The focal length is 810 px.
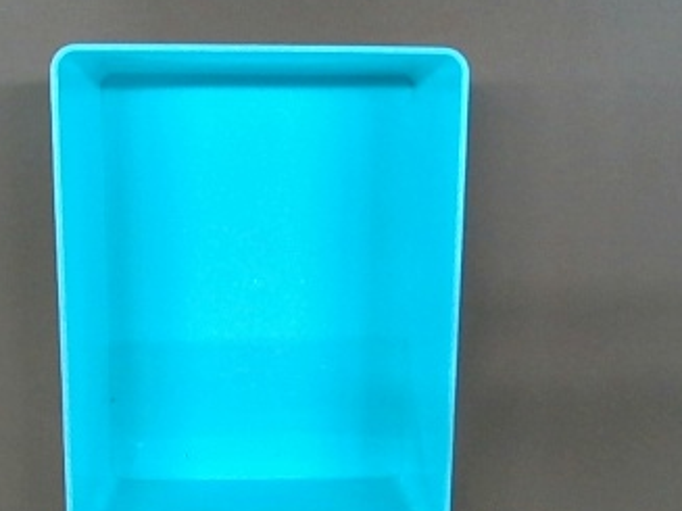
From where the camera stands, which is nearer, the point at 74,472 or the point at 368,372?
the point at 74,472

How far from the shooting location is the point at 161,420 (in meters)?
0.585

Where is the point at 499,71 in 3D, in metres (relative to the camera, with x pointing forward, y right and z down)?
(0.575, 0.110, -0.129)

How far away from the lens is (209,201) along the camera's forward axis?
1.848 feet

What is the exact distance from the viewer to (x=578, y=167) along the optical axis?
1.944 feet

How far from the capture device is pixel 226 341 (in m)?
0.581

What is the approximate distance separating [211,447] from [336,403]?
98 mm

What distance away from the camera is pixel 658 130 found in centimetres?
59.5

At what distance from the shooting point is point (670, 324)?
619mm

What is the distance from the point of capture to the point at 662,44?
1.920 ft

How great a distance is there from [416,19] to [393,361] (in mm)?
244

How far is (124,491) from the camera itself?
56.9cm

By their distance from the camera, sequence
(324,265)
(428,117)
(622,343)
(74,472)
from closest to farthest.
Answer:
(74,472) → (428,117) → (324,265) → (622,343)

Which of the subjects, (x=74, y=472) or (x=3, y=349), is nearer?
(x=74, y=472)

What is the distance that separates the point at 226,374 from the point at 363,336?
4.08 inches

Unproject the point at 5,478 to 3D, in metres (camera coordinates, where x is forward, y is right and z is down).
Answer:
(0.582, -0.250, 0.166)

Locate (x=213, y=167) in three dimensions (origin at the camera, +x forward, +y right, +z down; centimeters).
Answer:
(56.0, -9.0, -6.1)

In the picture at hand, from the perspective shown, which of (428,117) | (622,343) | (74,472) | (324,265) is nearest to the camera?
(74,472)

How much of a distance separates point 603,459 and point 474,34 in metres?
0.332

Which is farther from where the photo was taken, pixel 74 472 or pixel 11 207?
pixel 11 207

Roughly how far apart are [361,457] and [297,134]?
0.243 metres

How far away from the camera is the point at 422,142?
56.0 cm

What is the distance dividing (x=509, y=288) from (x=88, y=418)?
310 mm
